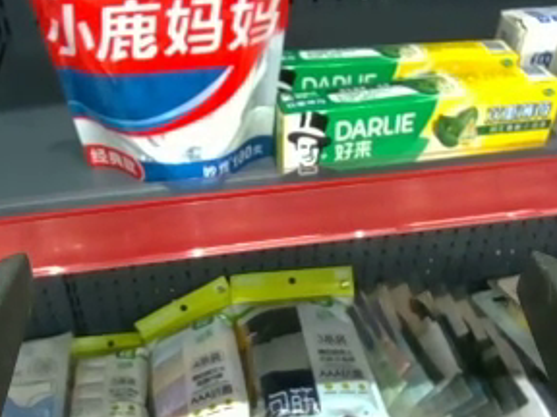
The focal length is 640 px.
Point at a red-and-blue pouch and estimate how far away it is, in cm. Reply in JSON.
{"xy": [159, 56], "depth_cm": 35.8}
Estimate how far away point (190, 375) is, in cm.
75.8
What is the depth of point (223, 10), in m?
0.350
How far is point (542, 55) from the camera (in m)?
0.468
